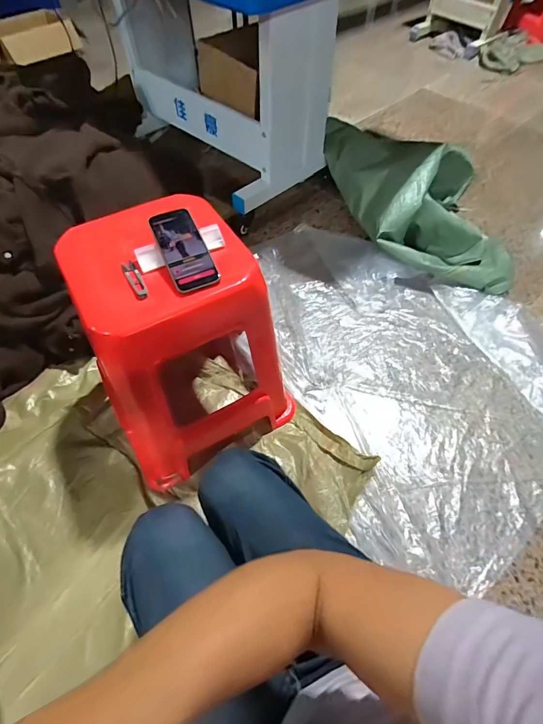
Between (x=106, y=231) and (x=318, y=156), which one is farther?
(x=318, y=156)

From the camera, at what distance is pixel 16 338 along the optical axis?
3.424ft

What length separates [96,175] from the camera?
111.9cm

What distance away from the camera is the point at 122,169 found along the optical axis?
1.179 meters

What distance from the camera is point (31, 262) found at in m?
1.052

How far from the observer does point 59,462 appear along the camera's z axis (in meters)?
0.971

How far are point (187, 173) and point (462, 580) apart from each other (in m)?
2.092

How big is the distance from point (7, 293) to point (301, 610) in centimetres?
111.7

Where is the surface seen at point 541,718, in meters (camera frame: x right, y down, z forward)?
(0.114, 0.150, 0.159)

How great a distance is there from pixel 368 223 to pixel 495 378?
683 mm

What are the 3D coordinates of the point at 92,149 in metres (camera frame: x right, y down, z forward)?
(-0.536, -0.635, 1.130)

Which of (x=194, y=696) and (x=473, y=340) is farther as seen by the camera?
(x=473, y=340)

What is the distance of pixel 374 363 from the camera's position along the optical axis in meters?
1.157

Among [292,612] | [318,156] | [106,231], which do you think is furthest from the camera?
[318,156]

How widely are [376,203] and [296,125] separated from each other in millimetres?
402

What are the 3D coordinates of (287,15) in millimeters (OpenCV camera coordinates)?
(44, -967, 1054)

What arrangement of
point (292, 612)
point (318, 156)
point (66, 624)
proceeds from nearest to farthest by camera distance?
point (292, 612)
point (66, 624)
point (318, 156)

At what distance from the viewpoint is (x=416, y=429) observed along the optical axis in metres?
1.042

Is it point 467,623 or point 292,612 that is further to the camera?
point 292,612

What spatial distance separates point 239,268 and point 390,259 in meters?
0.852

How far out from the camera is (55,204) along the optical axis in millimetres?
1068

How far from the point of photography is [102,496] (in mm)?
931

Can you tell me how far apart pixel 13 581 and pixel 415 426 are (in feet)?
3.369
